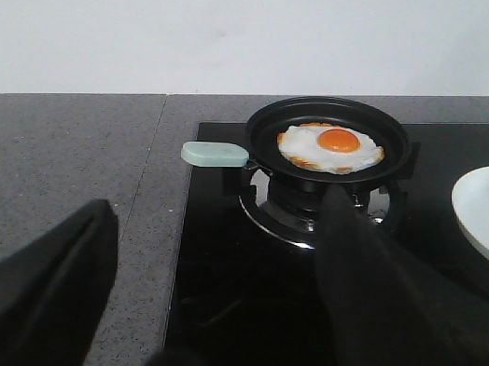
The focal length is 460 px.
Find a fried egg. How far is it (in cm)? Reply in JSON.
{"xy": [316, 146], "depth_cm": 47.6}
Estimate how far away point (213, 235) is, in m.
0.47
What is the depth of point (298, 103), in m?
0.54
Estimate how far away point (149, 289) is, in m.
0.42
